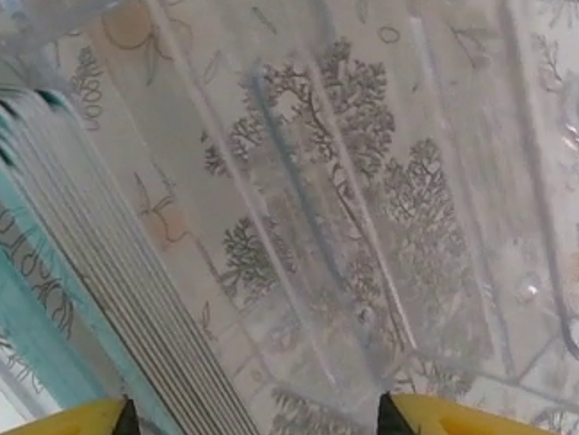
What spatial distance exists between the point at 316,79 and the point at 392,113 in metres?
0.031

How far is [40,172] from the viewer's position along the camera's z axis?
8.1cm

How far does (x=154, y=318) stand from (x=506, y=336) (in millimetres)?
196

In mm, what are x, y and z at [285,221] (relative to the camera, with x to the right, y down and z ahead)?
(-1, 1, 182)

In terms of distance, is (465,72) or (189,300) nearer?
(189,300)

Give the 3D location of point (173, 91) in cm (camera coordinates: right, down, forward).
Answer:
(-2.6, -2.8, 15.1)

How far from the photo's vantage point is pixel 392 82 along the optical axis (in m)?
0.192

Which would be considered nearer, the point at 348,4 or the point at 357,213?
the point at 348,4

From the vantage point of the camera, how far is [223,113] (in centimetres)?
16.0

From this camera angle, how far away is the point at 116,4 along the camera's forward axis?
0.446 ft

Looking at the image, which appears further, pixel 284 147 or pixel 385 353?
pixel 385 353

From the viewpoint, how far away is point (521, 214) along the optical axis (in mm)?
249

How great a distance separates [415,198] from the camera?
0.212 meters

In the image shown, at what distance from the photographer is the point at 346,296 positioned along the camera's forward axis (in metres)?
0.205

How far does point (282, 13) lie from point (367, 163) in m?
0.052

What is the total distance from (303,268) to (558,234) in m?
0.125

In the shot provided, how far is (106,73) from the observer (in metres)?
0.140

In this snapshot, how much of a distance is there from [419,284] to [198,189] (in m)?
0.092

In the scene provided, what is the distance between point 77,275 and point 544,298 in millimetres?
226

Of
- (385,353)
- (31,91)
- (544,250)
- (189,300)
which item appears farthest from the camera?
(544,250)

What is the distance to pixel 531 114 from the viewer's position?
0.237 metres

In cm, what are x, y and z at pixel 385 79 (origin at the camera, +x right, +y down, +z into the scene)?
(2.6, -3.8, 18.9)

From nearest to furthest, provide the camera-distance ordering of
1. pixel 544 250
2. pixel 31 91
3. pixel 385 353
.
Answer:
pixel 31 91
pixel 385 353
pixel 544 250
